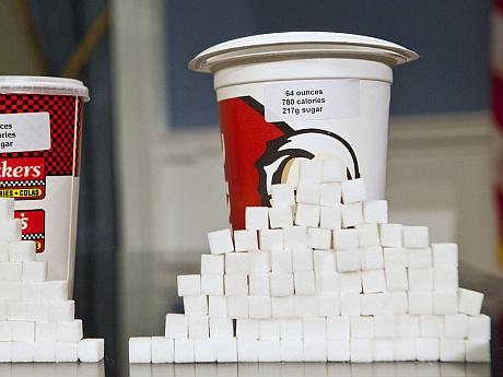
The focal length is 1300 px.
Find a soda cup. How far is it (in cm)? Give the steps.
Position in the image: (300, 108)
Edges: (221, 134), (416, 58)
Apparent span = sqrt((416 - 221)**2 + (134 - 58)**2) = 209 px
Actual span ~ 15.2 cm
Depth = focal length * actual span / apparent span = 1300 * 15.2 / 209 = 94.5 cm
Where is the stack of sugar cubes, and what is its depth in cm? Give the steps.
Position in the image: (323, 287)
Edges: (129, 340), (480, 294)
Apparent span = sqrt((480 - 129)**2 + (340 - 294)**2) = 354 px
Actual span ~ 22.5 cm
Depth = focal length * actual span / apparent span = 1300 * 22.5 / 354 = 82.6 cm
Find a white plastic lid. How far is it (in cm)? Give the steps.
Position in the image: (300, 49)
Edges: (190, 60), (413, 51)
Apparent span = sqrt((413 - 190)**2 + (60 - 51)**2) = 223 px
Actual span ~ 16.0 cm
Depth = focal length * actual span / apparent span = 1300 * 16.0 / 223 = 93.3 cm
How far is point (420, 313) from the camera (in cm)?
81.9
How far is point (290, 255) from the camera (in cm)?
82.9
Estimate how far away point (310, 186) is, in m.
0.844
